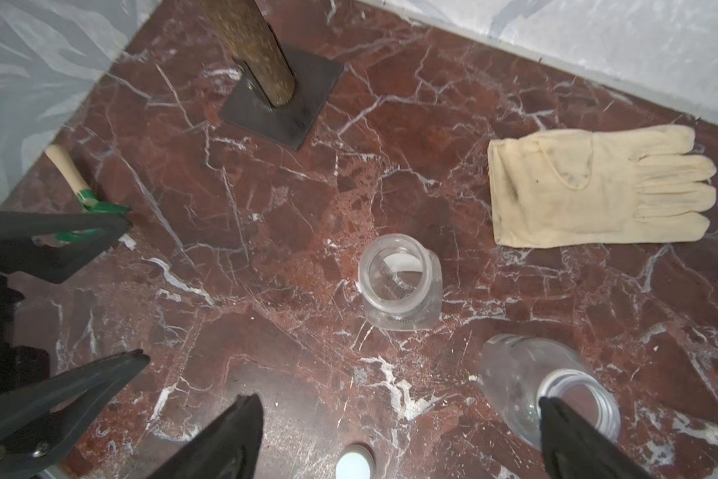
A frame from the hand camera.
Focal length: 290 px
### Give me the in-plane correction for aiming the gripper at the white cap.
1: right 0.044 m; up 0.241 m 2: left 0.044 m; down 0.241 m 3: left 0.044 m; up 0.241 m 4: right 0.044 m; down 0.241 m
2

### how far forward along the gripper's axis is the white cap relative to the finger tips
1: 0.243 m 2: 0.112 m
2

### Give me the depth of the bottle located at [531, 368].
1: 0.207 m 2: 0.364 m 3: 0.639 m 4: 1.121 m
1

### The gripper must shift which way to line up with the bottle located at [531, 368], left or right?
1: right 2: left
1

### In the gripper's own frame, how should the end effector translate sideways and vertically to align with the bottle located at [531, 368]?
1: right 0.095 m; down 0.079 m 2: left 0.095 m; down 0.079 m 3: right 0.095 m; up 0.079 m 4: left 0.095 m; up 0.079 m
1

